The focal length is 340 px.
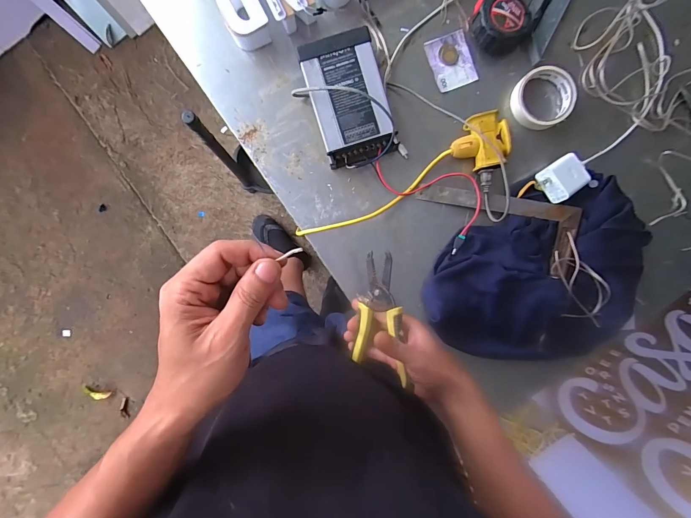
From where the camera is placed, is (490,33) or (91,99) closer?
(490,33)

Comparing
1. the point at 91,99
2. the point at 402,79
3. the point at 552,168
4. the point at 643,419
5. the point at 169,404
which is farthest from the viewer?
the point at 91,99

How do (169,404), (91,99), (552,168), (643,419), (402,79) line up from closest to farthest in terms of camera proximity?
(169,404)
(552,168)
(402,79)
(643,419)
(91,99)

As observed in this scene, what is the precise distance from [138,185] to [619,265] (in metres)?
1.479

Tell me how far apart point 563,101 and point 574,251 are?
251 millimetres

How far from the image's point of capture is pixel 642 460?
981 mm

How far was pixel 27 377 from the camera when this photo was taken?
4.396 ft

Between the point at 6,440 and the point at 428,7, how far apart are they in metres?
2.064

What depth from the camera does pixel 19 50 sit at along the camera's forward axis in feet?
4.164

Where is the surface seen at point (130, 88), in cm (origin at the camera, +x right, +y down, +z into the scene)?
(-80.7, -64.3, 127.8)

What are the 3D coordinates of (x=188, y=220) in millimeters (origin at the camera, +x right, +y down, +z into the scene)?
(-613, -151, 1331)

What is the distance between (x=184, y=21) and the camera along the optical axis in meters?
0.546

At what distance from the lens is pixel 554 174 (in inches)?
19.90

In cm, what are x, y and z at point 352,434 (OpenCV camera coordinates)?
(0.6, 14.7, 28.3)

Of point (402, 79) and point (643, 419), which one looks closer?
point (402, 79)

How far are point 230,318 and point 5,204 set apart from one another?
5.509 ft

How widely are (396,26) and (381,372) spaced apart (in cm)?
53.7

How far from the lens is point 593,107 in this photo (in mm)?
557

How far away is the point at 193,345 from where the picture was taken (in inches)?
8.29

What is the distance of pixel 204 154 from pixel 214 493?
127.4cm

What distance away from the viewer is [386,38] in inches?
21.76

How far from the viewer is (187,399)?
218 millimetres
